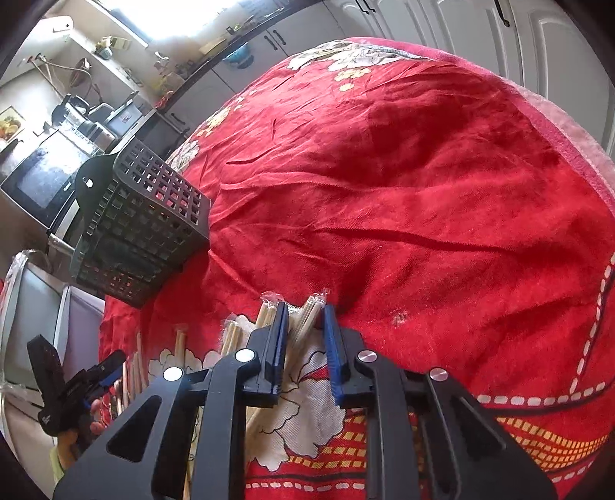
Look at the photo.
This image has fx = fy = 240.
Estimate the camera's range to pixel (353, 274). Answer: 0.126 meters
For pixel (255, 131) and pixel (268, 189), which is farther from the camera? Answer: pixel (255, 131)
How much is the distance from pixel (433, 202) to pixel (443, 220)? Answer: 0.014 meters
